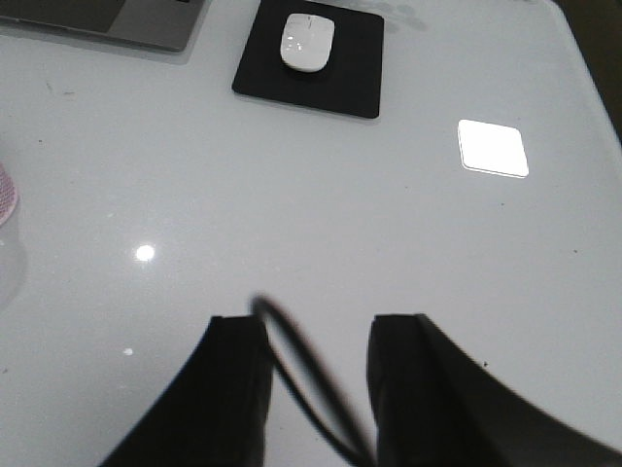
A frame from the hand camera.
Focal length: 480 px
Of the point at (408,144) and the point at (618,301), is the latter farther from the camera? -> no
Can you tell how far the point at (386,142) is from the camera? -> roughly 20.0 inches
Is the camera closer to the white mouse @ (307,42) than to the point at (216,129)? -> no
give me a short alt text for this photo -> a gripper's view of a glossy pale table with a computer mouse on a dark pad and a white square off to the right.
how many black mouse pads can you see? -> just one
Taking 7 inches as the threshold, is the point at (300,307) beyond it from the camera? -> yes
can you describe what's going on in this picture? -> it's a view down onto a shiny pale tabletop, with a white mouse on a black pad near the top and part of a grey laptop-like device in the top left corner. a small white square lies toward the right, and something pinkish is cut off at the left edge. dark, blurry gripper fingers reach in from the bottom.
